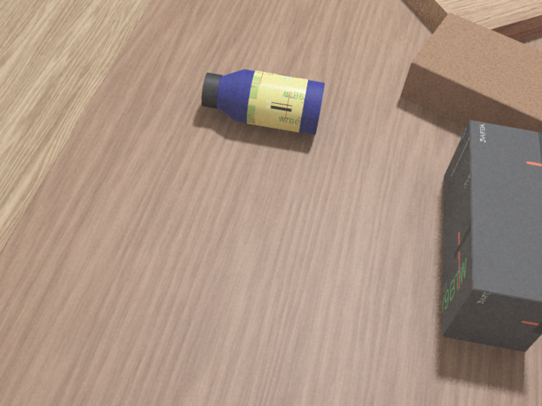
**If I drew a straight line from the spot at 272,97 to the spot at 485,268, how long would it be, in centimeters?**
22.8 cm.

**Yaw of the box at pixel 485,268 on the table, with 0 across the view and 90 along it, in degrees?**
80°.

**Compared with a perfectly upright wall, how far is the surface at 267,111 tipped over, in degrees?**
20°.

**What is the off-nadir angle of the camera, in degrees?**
37°.

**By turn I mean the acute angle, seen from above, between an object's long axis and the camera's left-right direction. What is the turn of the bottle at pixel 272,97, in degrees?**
9°.

